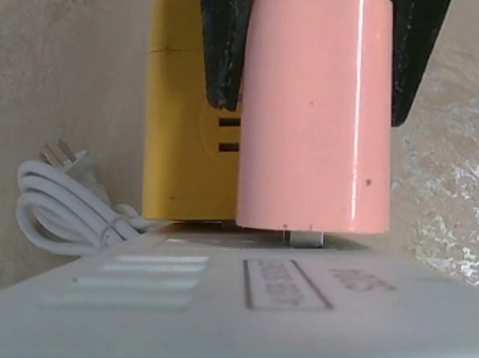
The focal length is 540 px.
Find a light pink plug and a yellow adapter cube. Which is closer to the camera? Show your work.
Light pink plug: pixel (316, 74), depth ~ 9.1 cm
Yellow adapter cube: pixel (192, 138), depth ~ 12.7 cm
Depths: 9.1 < 12.7
Closer to the camera: light pink plug
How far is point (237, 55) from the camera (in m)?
0.101
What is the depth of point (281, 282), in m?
0.070
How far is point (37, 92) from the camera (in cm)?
38.6
